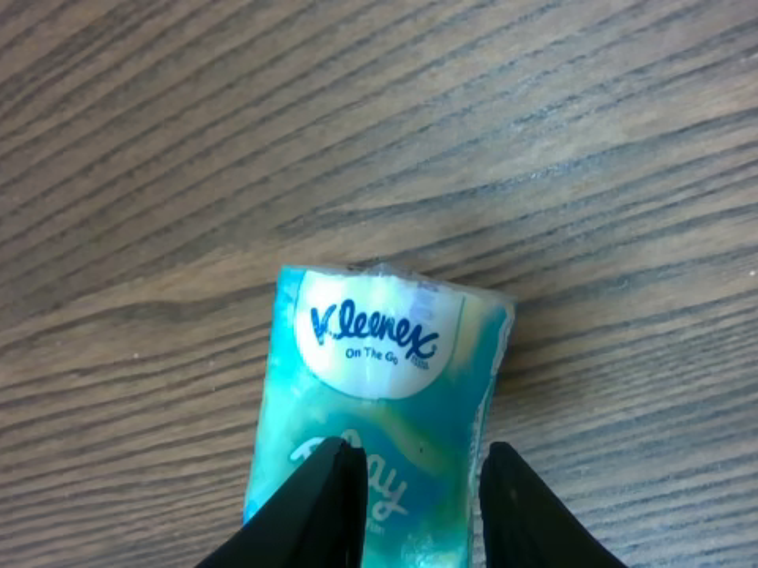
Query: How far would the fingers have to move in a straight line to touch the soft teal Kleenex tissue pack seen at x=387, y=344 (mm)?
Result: approx. 23 millimetres
